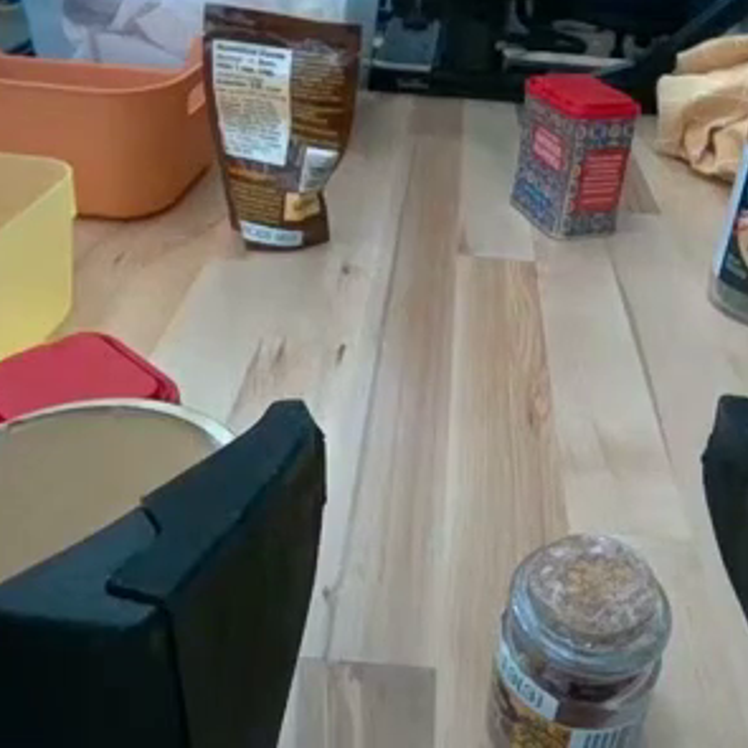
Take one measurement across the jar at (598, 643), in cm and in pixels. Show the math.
Actual size ≈ 3.9 cm
Opposite edges: (500, 638), (664, 648)
Size in pixels = √((664 − 500)² + (648 − 638)²) = 164 px
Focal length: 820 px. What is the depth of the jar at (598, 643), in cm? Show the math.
Distance = focal length × actual size / size in pixels = 820 × 3.9 / 164 = 19.5 cm
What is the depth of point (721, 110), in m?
0.601
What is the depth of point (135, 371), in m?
0.219
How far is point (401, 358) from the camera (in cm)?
37.8
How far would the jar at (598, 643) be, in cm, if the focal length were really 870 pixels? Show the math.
Distance = focal length × actual size / size in pixels = 870 × 3.9 / 164 = 20.7 cm
